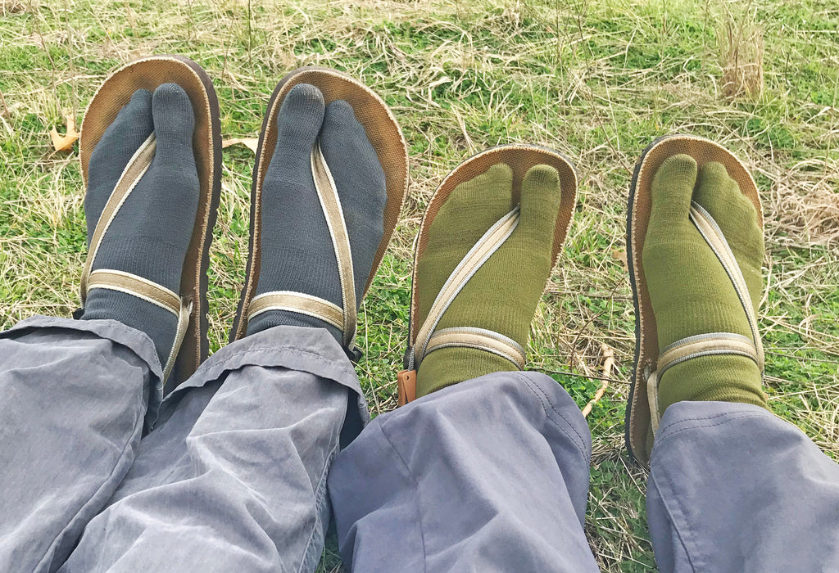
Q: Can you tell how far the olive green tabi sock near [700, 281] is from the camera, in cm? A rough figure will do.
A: It's 76 cm away.
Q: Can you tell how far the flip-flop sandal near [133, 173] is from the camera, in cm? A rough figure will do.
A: It's 79 cm away.
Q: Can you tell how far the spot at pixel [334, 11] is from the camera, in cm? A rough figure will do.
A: It's 99 cm away.
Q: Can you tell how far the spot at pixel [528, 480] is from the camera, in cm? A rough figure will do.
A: It's 59 cm away.
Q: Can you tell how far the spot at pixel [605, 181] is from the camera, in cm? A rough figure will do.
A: It's 88 cm away.
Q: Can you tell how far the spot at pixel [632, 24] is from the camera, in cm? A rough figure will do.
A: It's 100 cm away.
